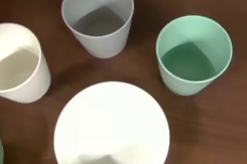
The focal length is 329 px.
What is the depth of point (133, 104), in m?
0.38
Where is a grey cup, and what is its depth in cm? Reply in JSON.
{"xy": [97, 15], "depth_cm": 42.1}
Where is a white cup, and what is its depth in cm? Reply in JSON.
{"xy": [6, 62], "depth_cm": 38.4}
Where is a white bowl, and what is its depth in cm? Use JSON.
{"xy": [113, 138], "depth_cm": 38.5}
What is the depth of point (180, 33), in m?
0.38
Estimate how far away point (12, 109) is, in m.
0.40
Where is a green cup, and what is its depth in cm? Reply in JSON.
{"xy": [193, 54], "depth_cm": 41.3}
